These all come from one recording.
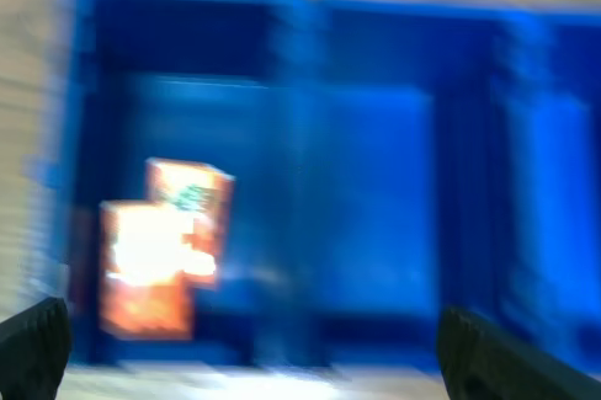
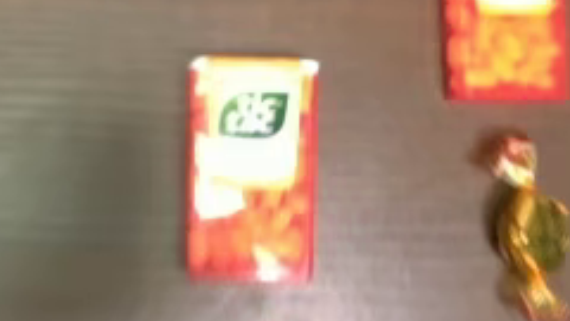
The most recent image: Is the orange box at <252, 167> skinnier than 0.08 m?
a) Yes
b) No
a) Yes

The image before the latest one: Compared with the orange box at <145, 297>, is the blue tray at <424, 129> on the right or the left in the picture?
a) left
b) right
b) right

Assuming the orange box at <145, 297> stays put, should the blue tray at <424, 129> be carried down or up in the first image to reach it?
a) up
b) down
b) down

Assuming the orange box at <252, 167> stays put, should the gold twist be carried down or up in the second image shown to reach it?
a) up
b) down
a) up

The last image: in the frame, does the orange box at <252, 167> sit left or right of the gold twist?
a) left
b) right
a) left

